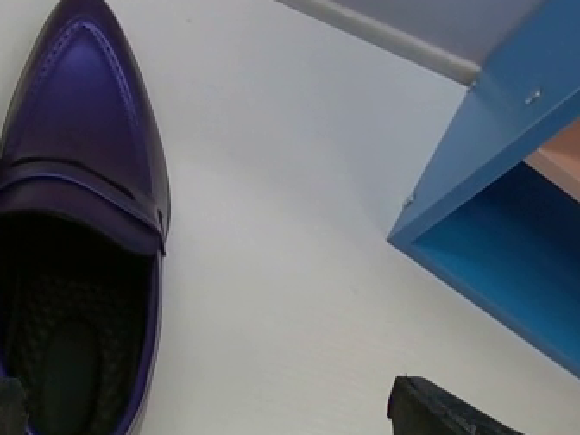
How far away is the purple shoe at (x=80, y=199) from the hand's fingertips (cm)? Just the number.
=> 19.7
